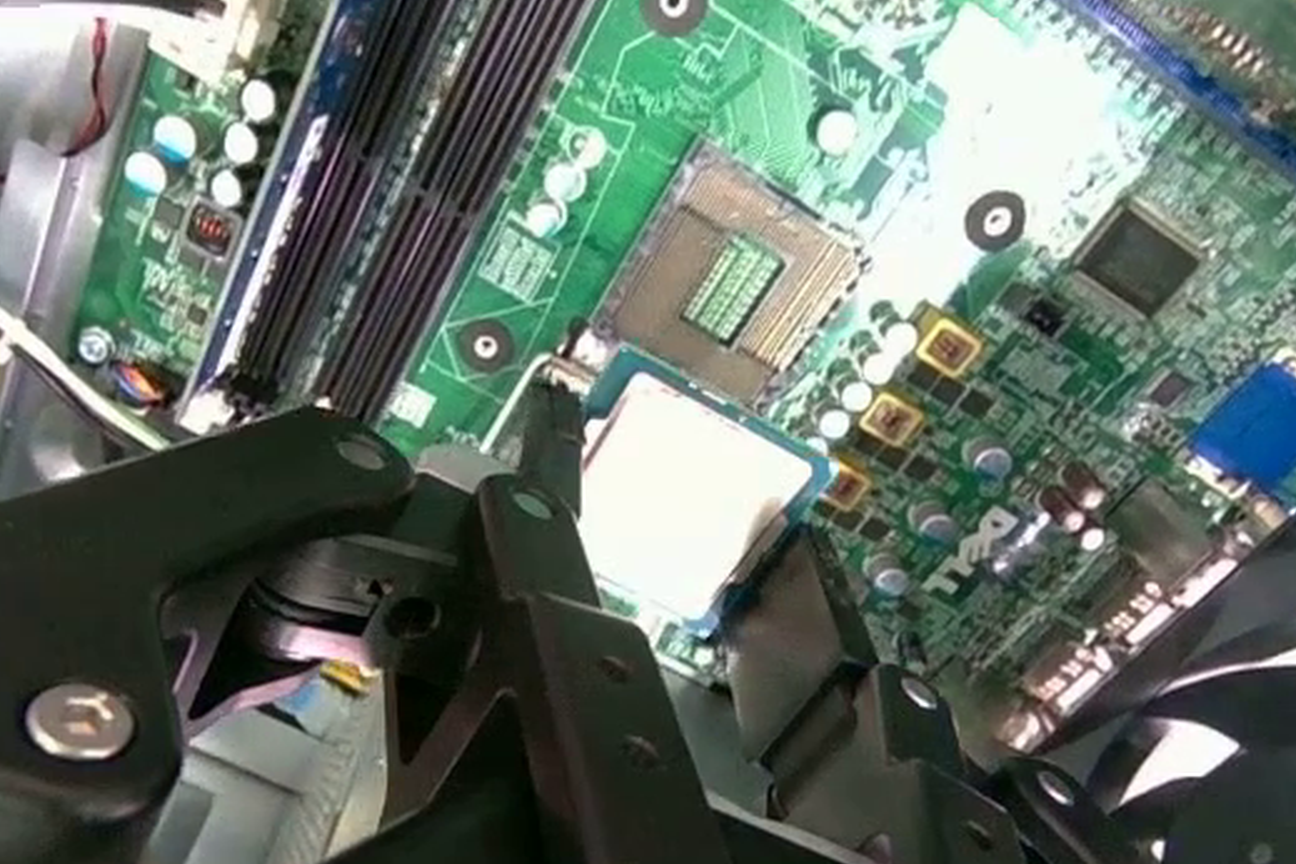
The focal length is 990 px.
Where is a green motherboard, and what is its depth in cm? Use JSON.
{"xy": [975, 128], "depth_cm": 18.5}
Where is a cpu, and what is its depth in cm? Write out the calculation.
Position in the image: (680, 473)
Endpoints: (618, 595), (729, 403)
Size in pixels = sqrt((729 - 618)^2 + (595 - 403)^2) = 222 px
True size ≈ 3.5 cm
Depth = focal length * true size / size in pixels = 990 * 3.5 / 222 = 15.6 cm
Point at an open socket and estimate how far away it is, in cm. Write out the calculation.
Position in the image: (730, 278)
Endpoints: (648, 231), (816, 330)
Size in pixels = sqrt((816 - 648)^2 + (330 - 231)^2) = 195 px
True size ≈ 4.0 cm
Depth = focal length * true size / size in pixels = 990 * 4.0 / 195 = 20.3 cm
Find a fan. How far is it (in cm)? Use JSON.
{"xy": [1274, 852], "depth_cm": 14.6}
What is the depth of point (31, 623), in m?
0.07
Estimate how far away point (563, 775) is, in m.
0.07
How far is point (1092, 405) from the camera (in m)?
0.21
